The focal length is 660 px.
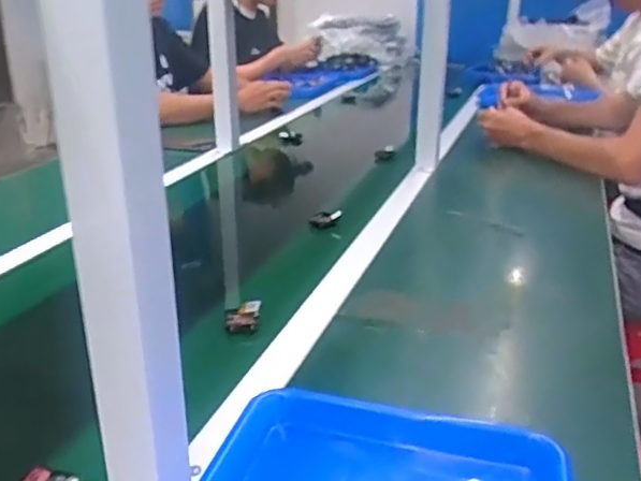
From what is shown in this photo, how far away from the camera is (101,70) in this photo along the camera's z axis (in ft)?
1.058

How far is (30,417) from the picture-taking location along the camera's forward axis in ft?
2.719

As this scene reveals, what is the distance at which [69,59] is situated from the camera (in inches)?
12.83

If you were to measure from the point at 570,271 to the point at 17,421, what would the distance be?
1181mm

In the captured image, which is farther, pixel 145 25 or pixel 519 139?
pixel 519 139

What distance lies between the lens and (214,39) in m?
1.394

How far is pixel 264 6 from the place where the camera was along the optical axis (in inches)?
102.55

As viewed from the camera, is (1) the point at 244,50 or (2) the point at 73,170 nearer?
(2) the point at 73,170

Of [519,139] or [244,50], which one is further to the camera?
[244,50]

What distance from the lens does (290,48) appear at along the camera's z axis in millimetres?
2513

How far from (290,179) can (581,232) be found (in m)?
1.473

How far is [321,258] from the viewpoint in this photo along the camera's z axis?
107.9 centimetres

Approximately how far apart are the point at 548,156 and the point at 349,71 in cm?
131.6

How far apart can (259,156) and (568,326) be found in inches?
61.15

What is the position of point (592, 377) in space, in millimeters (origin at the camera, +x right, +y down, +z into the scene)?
(577, 291, 1440)

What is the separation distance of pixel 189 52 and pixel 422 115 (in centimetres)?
109.1

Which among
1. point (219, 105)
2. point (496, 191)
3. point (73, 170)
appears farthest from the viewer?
point (496, 191)

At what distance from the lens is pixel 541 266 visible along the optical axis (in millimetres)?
1612

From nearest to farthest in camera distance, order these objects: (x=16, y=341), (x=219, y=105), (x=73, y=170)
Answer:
(x=73, y=170) → (x=16, y=341) → (x=219, y=105)

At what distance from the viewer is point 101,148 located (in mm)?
339

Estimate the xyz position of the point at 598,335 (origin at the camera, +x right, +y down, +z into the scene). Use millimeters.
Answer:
(584, 200, 1422)

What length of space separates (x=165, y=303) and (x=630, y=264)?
4.380 ft

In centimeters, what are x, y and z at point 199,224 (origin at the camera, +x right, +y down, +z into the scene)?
(-28.4, -3.7, 153.4)
